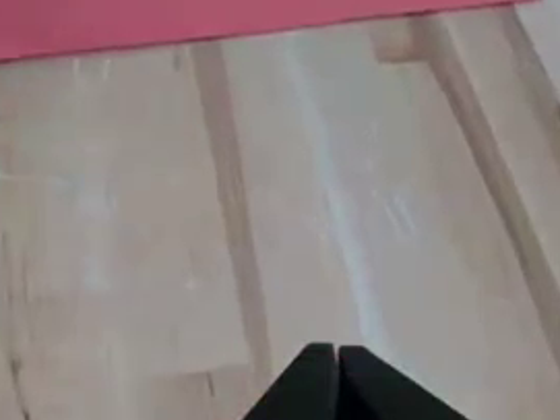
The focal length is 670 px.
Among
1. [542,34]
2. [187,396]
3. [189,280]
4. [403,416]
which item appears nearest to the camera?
[403,416]

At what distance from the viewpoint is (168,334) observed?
237mm

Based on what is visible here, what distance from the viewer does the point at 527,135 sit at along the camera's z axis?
1.038 feet

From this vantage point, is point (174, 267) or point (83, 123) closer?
point (174, 267)

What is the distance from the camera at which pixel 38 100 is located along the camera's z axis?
0.934 feet

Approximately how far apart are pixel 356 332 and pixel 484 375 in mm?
51

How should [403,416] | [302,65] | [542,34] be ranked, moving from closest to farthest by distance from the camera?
[403,416] → [302,65] → [542,34]

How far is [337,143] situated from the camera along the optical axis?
29.6cm

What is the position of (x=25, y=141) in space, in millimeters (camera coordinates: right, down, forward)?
(-102, -27, 272)

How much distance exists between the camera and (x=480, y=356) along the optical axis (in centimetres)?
25.1

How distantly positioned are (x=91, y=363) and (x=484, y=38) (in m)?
0.250

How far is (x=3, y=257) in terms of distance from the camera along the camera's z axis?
243mm

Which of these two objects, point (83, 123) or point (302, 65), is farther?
point (302, 65)

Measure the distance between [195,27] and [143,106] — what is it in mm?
54

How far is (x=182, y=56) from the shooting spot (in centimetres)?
31.0

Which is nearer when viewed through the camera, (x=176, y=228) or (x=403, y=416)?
(x=403, y=416)

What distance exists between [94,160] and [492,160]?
17.4 cm

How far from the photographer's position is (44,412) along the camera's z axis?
0.215 metres

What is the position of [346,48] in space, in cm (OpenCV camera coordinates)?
(3.2, -7.7, 32.8)

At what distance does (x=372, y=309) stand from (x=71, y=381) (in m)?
0.113

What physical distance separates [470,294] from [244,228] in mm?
94

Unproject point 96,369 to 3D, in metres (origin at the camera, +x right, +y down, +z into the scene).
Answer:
(-0.063, 0.055, 0.226)

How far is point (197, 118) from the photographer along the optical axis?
0.958 feet
